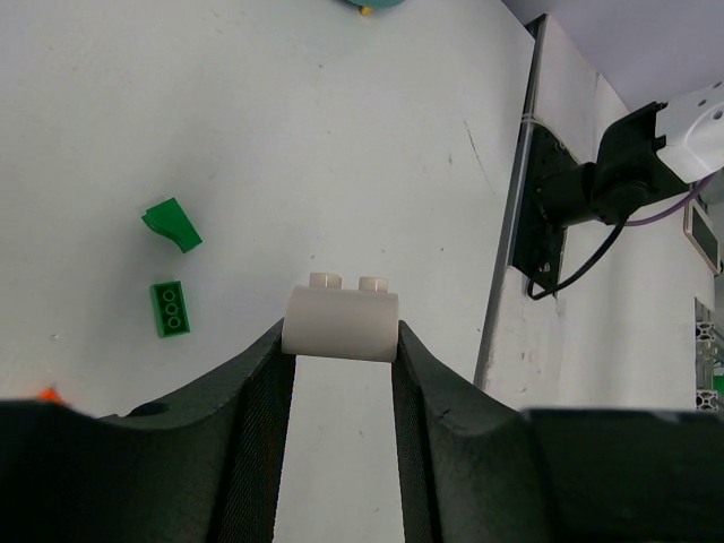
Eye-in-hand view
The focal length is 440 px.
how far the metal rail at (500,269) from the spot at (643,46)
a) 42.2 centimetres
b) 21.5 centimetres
a
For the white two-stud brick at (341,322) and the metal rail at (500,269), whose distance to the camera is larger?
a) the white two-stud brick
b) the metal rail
b
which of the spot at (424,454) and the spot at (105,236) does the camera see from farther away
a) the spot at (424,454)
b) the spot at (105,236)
b
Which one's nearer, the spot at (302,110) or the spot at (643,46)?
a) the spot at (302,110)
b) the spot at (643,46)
a
